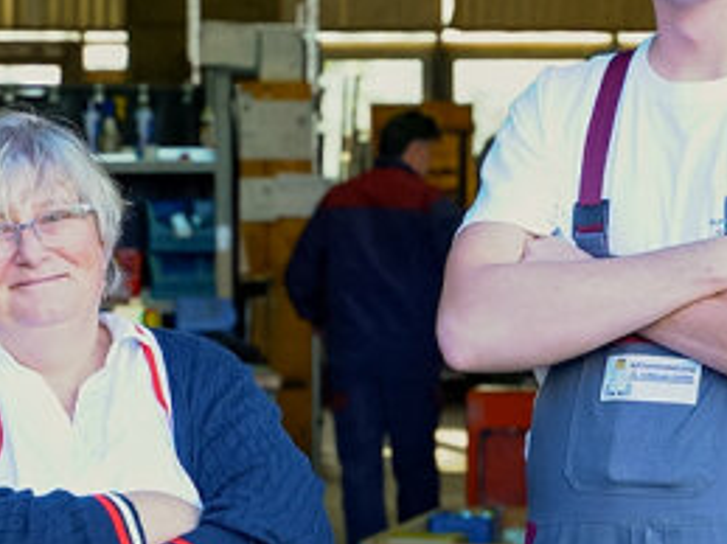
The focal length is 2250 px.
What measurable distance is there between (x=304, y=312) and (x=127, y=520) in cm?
563

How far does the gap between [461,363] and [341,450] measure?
527cm

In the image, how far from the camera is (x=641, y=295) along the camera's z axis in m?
2.00

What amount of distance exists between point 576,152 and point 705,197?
0.15 meters

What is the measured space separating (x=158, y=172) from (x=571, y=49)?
31.7 feet

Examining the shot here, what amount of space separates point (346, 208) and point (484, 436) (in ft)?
3.03

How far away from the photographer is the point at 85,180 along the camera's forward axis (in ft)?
7.34

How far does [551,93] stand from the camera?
7.17 ft

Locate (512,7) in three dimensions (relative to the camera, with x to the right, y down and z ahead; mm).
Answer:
(1175, -2092, 17766)

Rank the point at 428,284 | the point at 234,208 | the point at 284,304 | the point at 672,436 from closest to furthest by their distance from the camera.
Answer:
the point at 672,436 < the point at 428,284 < the point at 234,208 < the point at 284,304

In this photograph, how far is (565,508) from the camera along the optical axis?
2.03m

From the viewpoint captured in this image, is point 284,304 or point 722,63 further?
point 284,304

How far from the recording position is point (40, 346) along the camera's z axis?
220 cm

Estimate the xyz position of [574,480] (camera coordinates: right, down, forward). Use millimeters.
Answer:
(190, 189, 2025)

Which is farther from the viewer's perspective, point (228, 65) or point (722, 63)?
point (228, 65)

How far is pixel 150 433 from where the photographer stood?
2.20m

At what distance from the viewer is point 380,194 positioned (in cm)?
757

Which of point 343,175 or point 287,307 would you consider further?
point 343,175

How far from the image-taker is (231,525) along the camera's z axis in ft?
7.05

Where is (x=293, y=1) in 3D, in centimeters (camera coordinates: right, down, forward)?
(-53, -207, 1721)

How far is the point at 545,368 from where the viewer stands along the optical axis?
2.14 meters

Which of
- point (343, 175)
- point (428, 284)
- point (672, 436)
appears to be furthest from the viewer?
point (343, 175)

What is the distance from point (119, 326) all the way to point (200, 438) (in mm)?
163
